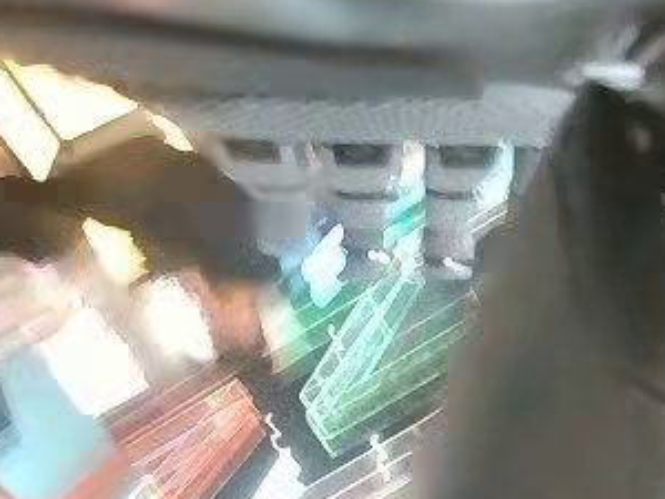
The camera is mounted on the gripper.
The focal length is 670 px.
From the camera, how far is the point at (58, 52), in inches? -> The depth is 3 inches.
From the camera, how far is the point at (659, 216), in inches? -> The depth is 2 inches.
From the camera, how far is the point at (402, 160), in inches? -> The depth is 5 inches.
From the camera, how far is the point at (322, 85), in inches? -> The depth is 3 inches.
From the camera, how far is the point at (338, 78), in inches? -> The depth is 3 inches.
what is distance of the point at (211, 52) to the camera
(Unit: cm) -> Approximately 7 centimeters.
